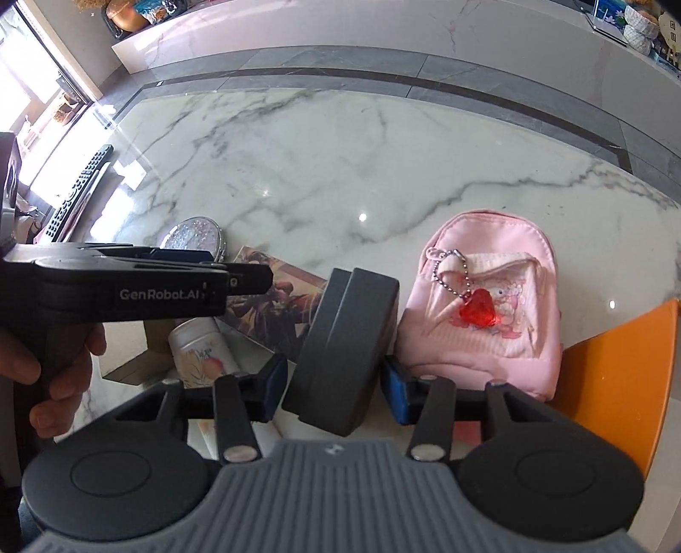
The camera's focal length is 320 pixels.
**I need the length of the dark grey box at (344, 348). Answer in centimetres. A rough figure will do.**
about 6 centimetres

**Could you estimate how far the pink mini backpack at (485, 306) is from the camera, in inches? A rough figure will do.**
about 6 inches

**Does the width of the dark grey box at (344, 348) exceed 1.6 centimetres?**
yes

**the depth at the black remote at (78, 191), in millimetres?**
about 345 millimetres

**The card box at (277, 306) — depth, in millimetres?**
about 205 millimetres

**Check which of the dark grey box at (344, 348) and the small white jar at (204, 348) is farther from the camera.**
the small white jar

